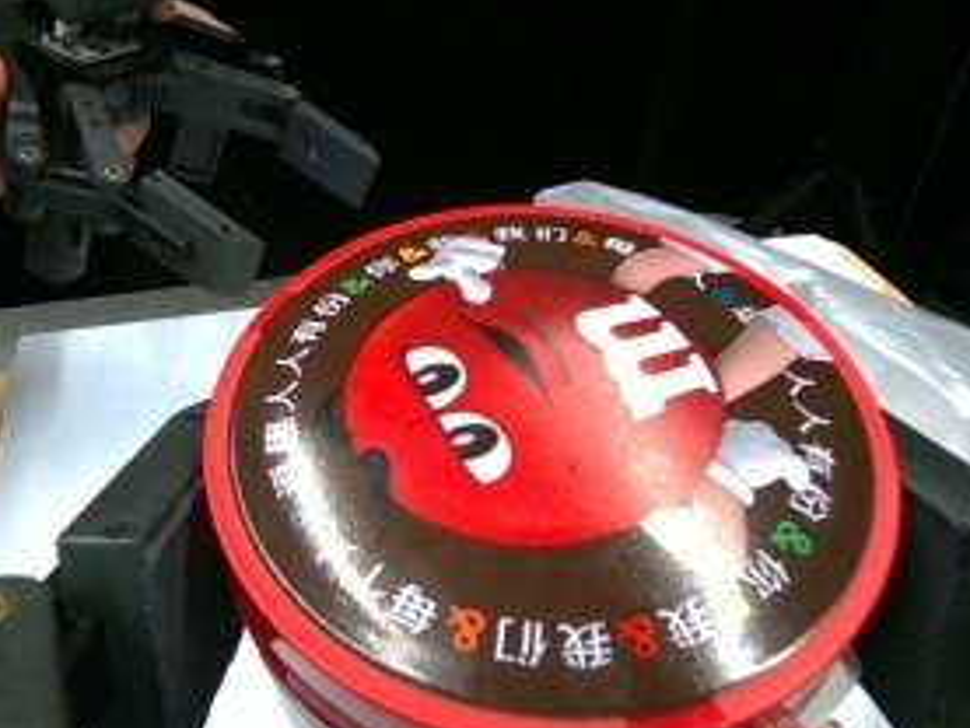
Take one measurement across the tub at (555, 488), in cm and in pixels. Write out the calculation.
True size ≈ 6.6 cm
Edge pixels: (208, 500), (898, 500)
Size in pixels = 898 - 208 = 690 px
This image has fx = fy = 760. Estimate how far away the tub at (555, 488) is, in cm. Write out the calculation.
Depth = focal length · true size / size in pixels = 760 · 6.6 / 690 = 7.3 cm
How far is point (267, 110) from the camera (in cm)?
28.9
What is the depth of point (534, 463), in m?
0.074
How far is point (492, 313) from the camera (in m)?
0.086
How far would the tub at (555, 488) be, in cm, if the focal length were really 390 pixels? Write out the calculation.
Depth = focal length · true size / size in pixels = 390 · 6.6 / 690 = 3.7 cm
